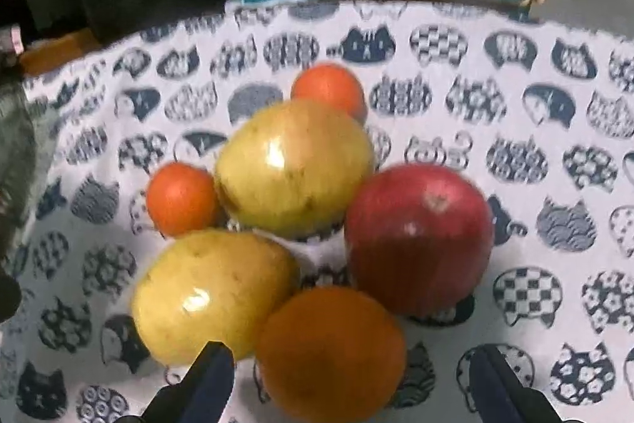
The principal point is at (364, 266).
position of the dark red apple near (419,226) wrt camera, x forward, y right, z up, units mm?
(151, 28, 10)

